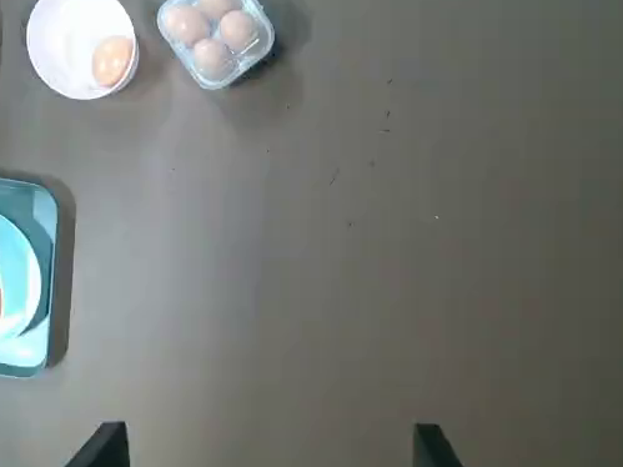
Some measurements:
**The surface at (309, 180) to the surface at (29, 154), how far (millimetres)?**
Best guess: 340 millimeters.

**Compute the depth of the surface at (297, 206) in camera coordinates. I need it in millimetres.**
About 589 millimeters.

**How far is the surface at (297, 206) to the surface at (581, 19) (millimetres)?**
Roughly 387 millimeters.

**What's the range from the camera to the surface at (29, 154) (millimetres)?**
Its depth is about 581 millimeters.

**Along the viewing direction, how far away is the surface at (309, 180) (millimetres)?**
About 586 millimeters from the camera.

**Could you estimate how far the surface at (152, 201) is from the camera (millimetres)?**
Depth: 588 millimeters.

